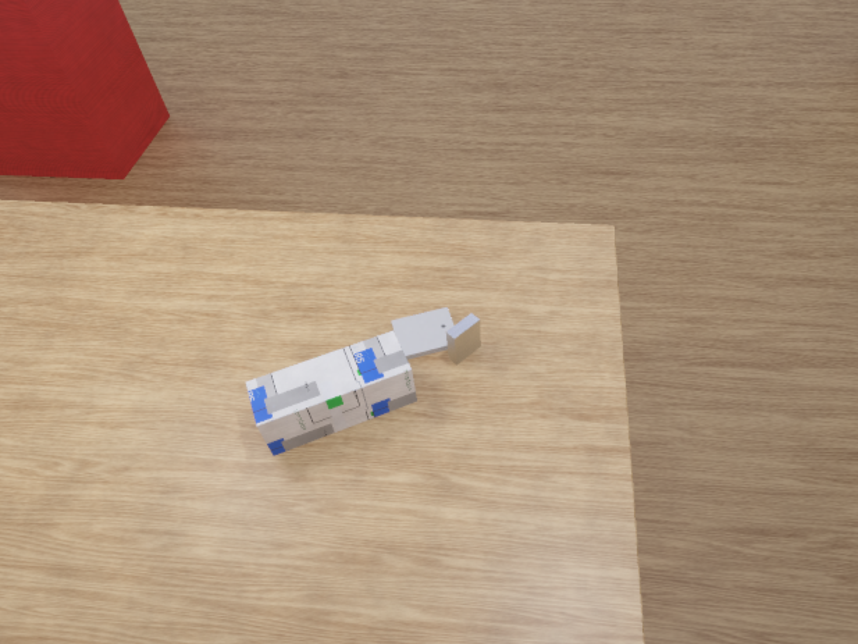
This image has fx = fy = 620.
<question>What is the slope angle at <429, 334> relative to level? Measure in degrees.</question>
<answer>0</answer>
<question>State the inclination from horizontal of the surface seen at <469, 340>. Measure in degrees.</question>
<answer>90</answer>
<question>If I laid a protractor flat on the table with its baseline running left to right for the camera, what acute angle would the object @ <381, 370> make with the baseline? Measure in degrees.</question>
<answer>21</answer>
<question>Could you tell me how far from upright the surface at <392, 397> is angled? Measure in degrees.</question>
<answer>0</answer>
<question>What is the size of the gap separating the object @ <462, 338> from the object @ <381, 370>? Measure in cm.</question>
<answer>8</answer>
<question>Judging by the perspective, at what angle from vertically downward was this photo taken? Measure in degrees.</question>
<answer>41</answer>
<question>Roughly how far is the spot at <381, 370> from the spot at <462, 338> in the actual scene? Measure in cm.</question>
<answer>14</answer>
